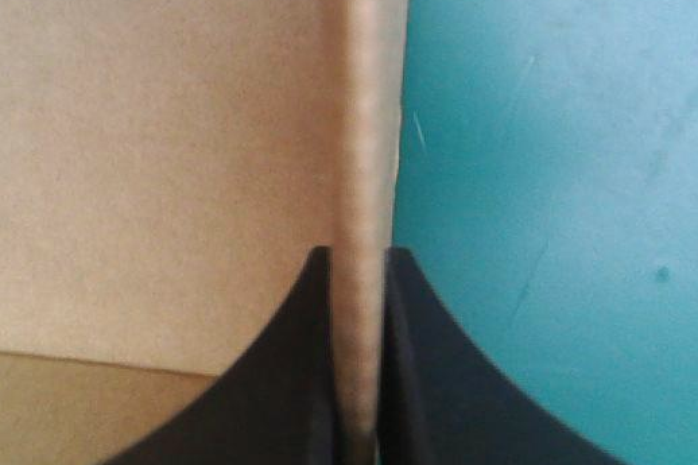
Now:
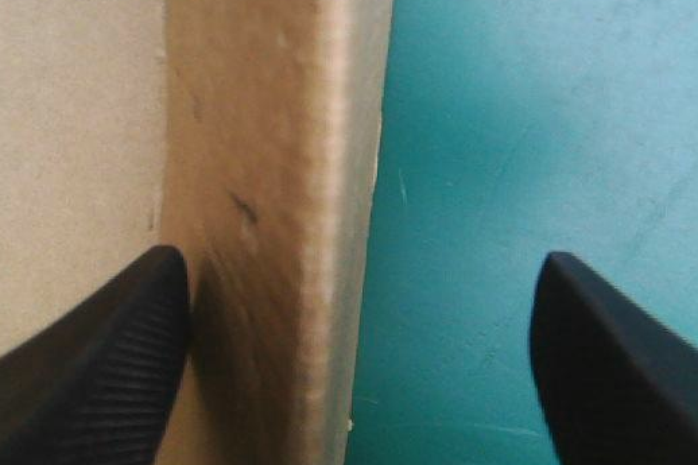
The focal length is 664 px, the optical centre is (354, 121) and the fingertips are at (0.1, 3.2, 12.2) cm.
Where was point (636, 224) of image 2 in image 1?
[655, 140]
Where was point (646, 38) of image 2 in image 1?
out of view
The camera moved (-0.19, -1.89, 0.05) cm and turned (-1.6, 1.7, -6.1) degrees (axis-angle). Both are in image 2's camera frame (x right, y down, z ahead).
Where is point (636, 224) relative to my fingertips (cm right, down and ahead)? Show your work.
In image 1: (655, 140)
Lens distortion: small
With the camera's turn undone = (655, 140) rotated by (1.6, -1.7, 6.1) degrees = (629, 152)
Parallax in y = 152 - 224 = -72 px
Pixels from centre = 152 - 121 = 31 px
Depth = (focal length · move down - pixels from centre · move ahead) / parallax = (664 · (-1.89) - 31 · 0.05) / (-72) = (-1254.96 - 1.55) / (-72) = -1256.51 / (-72) = 17.5 cm
Right of the camera = (x - centre x) · depth / focal length = (636 - 354) · 17.5 / 664 = 7.4 cm
Down from the camera = (y - centre y) · depth / focal length = (224 - 121) · 17.5 / 664 = 2.7 cm
Offset = (right, down, depth) - fingertips = (7.4, 2.7, 17.5) - (0.1, 3.2, 12.2) = (7.3, -0.5, 5.3) cm
Would closing now pinch that exact spot? no
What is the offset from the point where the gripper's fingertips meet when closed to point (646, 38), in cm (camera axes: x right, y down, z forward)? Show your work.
In image 1: out of view, so can't triangulate
Depth by eye ≈ 16.4 cm
Right of the camera = (x - centre x) · depth / focal length = (646 - 354) · 16.4 / 664 = 7.2 cm
Down from the camera = (y - centre y) · depth / focal length = (38 - 121) · 16.4 / 664 = -2.0 cm
Offset = (right, down, depth) - fingertips = (7.2, -2.0, 16.4) - (0.1, 3.2, 12.2) = (7.1, -5.2, 4.2) cm
Would closing now pinch that exact spot? no
